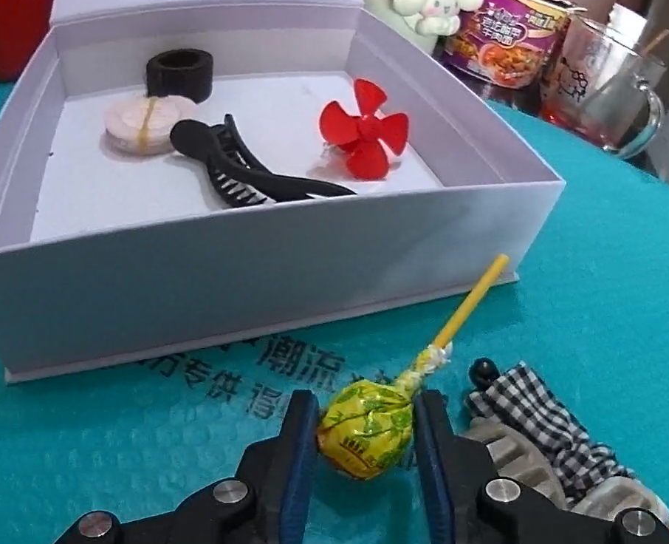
### Does the camera see the surface at 638,458 from a shorter distance than the surface at 68,459?
no

### How far does the camera sit from the surface at 563,364?
Around 17.2 centimeters.

### Which is nearer to the camera, would you say: the surface at 99,164 or the surface at 364,233?
Going with the surface at 364,233.

### Estimate depth: the surface at 207,167.
Roughly 21.0 centimeters.

### Can you tell how far the surface at 194,412 is from the camera?
13.8 centimeters from the camera.

### What is the Euclidean distance between the surface at 194,412 and the surface at 638,458?
Around 17.0 centimeters, point to point.

